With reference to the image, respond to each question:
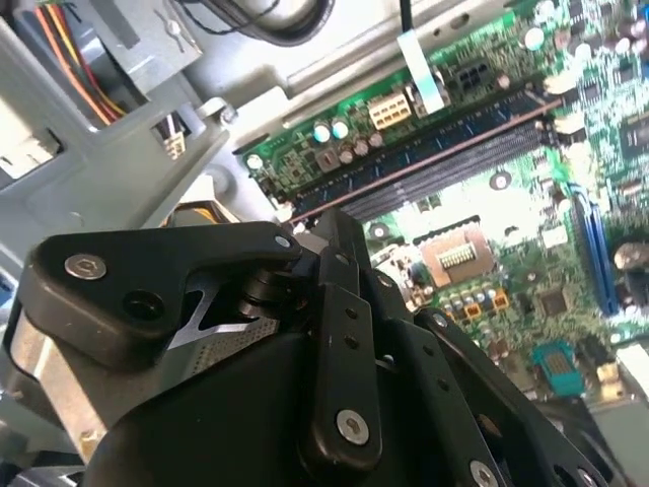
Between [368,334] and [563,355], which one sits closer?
[368,334]

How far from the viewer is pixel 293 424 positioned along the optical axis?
2.64 inches

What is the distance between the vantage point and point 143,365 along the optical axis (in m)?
0.068

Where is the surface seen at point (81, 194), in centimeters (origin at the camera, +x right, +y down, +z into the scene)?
(-7.2, -1.4, 11.8)

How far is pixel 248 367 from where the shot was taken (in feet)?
0.243

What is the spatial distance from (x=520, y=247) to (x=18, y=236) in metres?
0.248

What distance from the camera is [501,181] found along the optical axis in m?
0.224

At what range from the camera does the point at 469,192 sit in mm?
229

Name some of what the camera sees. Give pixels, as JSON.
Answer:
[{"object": "long thin dark stick", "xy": [435, 160]}]

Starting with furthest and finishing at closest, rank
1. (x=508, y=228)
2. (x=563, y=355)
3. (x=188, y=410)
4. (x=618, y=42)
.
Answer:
(x=563, y=355), (x=508, y=228), (x=618, y=42), (x=188, y=410)

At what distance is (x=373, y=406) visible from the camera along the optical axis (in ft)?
0.224

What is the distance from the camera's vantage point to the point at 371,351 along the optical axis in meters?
0.082

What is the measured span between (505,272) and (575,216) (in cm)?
5.2

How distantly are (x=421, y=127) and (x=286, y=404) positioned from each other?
0.174 m

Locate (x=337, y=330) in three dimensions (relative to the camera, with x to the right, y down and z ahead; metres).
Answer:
(0.003, 0.018, 0.083)

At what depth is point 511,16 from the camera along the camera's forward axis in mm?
181

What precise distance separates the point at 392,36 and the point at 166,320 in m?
0.185

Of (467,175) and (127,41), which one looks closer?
(127,41)
